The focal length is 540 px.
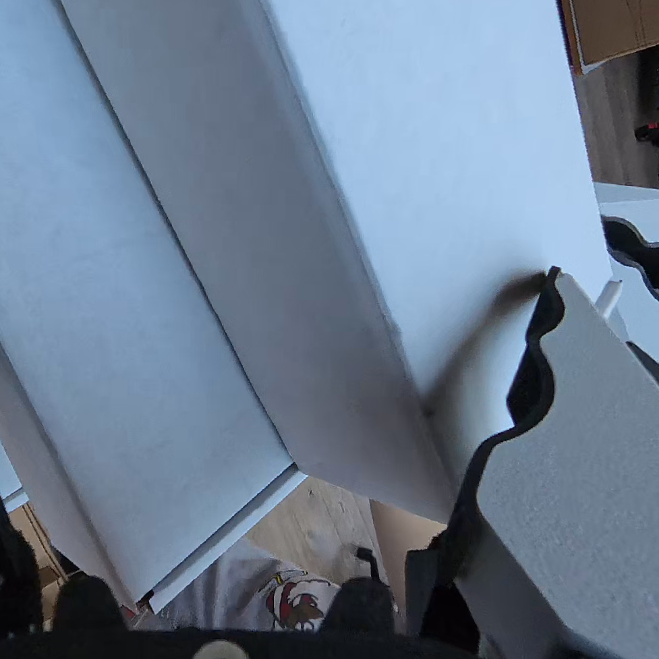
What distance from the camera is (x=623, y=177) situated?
17.232 ft

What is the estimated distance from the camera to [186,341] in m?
0.130

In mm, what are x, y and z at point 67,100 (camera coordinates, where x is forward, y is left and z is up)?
(109, 58, 51)

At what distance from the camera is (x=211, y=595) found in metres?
0.687

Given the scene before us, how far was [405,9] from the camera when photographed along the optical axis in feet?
0.329

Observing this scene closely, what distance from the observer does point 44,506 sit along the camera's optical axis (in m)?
0.138

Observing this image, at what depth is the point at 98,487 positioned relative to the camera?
0.119 m

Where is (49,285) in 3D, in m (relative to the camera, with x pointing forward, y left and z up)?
(0.107, 0.061, 0.010)

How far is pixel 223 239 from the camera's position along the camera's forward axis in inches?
4.56

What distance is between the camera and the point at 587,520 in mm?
76

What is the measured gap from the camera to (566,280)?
0.407ft
